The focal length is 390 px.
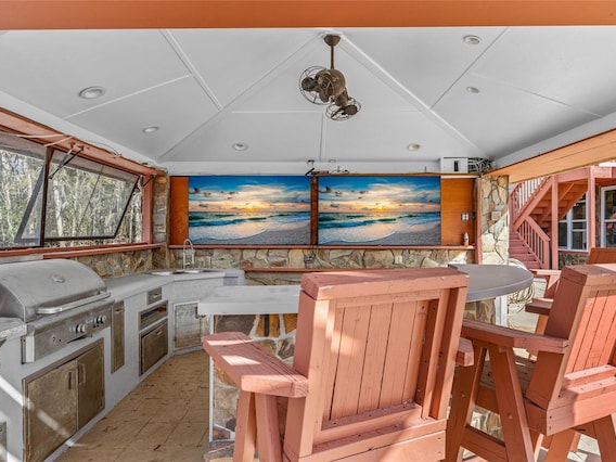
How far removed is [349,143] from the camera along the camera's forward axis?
17.2 feet

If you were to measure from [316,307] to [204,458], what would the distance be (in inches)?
72.8

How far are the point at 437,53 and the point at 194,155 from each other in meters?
3.44

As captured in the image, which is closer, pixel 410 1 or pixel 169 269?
pixel 410 1

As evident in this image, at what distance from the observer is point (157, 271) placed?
4925mm

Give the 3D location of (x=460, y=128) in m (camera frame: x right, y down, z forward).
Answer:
(1.87, -1.26, 4.79)

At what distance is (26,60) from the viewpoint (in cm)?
252

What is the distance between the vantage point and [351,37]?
334 centimetres

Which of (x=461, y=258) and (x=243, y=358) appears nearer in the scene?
(x=243, y=358)

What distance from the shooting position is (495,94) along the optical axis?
3662 mm

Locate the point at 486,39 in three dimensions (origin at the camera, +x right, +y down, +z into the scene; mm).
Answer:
(1311, -1407, 2865)

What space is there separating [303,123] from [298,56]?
4.18 feet

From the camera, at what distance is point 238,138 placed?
16.7 feet

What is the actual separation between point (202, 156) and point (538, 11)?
4.54 metres

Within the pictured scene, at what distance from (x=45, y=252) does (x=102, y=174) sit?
1.30 m

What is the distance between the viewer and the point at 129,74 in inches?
121

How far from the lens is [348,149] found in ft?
17.6

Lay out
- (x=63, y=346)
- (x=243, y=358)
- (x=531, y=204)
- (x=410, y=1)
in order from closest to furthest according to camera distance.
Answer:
(x=243, y=358) < (x=410, y=1) < (x=63, y=346) < (x=531, y=204)

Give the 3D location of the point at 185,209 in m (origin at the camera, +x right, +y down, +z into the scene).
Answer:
(-1.78, -0.31, 5.63)

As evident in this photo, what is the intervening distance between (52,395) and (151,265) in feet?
10.6

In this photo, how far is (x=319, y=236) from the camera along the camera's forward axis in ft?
18.5

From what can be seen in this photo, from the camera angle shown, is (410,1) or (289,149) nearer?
(410,1)

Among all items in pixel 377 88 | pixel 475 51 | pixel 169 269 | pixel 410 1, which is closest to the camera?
pixel 410 1
